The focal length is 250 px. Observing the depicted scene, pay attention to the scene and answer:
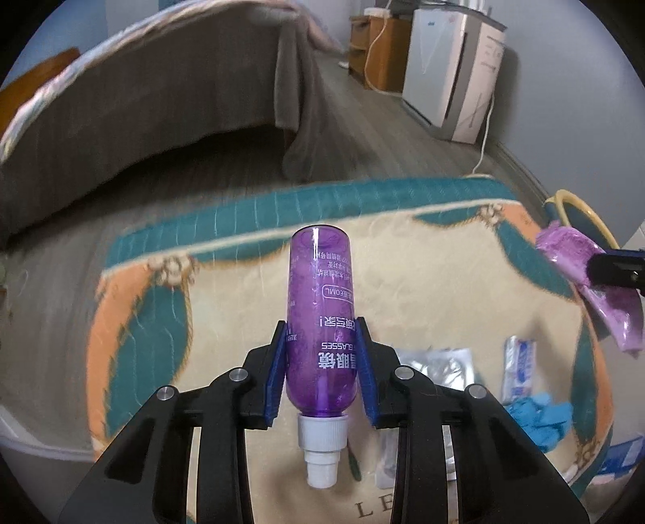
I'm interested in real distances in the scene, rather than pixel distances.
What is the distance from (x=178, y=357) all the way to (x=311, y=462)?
121 millimetres

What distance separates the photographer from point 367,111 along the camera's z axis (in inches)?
36.96

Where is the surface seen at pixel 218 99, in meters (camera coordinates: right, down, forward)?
(-0.240, -0.382, 0.440)

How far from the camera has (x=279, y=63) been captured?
37.9cm

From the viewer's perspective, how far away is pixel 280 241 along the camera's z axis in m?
0.200

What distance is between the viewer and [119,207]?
0.574 m

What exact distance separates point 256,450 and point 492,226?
29.0 cm

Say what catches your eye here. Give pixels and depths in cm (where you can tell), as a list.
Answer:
- white ribbed cap (321, 452): 8.2 cm
- rug (226, 323): 16.6 cm
- blue glove (536, 415)
- purple bottle (321, 323): 10.0 cm

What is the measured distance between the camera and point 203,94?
42.1 cm

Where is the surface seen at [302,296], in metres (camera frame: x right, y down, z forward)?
(-0.009, 0.013, 0.107)

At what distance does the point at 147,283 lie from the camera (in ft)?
0.567

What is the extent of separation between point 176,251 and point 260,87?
456 mm

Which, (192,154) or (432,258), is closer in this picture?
(432,258)

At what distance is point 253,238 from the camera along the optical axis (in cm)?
20.0

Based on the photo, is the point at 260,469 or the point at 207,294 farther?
the point at 207,294

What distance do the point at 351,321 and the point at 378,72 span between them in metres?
1.537

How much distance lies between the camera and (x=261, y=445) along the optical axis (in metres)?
0.121
